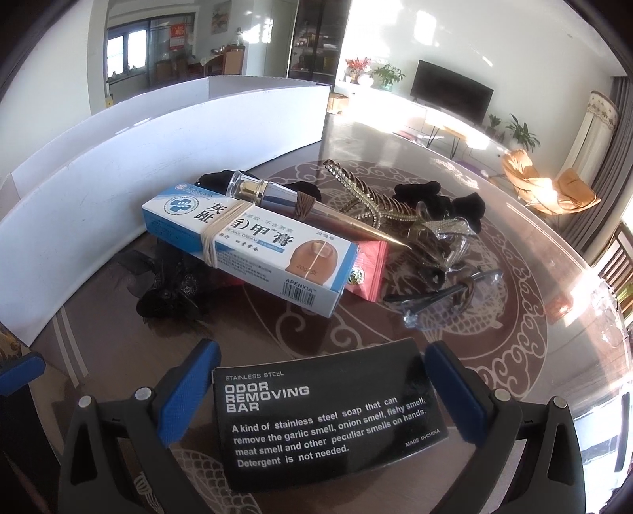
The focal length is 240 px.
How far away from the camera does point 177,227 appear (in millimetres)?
112

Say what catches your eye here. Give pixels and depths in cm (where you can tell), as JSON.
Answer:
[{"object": "glass-topped table", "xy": [514, 316]}, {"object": "black soap box", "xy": [325, 411], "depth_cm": 8.6}]

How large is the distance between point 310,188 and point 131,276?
0.158 m

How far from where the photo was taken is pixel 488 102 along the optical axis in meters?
1.658

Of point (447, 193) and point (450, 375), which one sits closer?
point (450, 375)

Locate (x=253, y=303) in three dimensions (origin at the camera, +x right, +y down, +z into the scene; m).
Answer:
(-0.042, 0.021, 0.150)

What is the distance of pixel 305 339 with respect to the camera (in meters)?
0.139

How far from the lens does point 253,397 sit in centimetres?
8.6

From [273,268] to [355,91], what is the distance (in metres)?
3.167

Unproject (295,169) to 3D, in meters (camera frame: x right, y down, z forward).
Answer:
(-0.030, -0.121, 0.271)

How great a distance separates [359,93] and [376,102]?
25.8 centimetres

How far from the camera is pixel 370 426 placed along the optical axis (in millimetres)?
83

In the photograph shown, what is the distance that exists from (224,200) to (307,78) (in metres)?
3.617

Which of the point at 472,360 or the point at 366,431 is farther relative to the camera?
the point at 472,360

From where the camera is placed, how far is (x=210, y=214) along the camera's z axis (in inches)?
4.75

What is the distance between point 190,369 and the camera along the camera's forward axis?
0.079 meters

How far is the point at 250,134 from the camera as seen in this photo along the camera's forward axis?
231 millimetres
